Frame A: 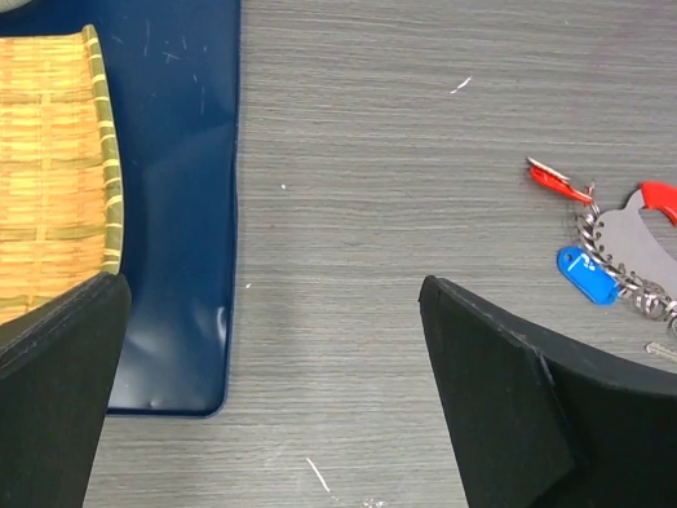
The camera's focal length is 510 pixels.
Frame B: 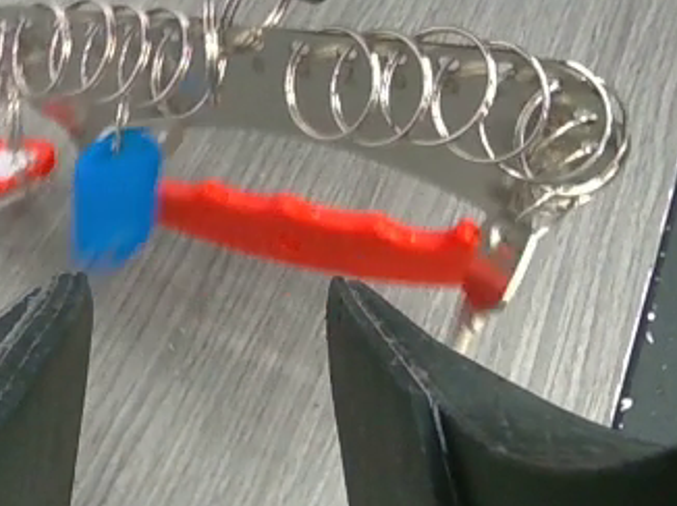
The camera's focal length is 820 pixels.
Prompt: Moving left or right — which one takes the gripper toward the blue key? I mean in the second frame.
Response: Left

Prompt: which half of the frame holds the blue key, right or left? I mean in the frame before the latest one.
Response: Right

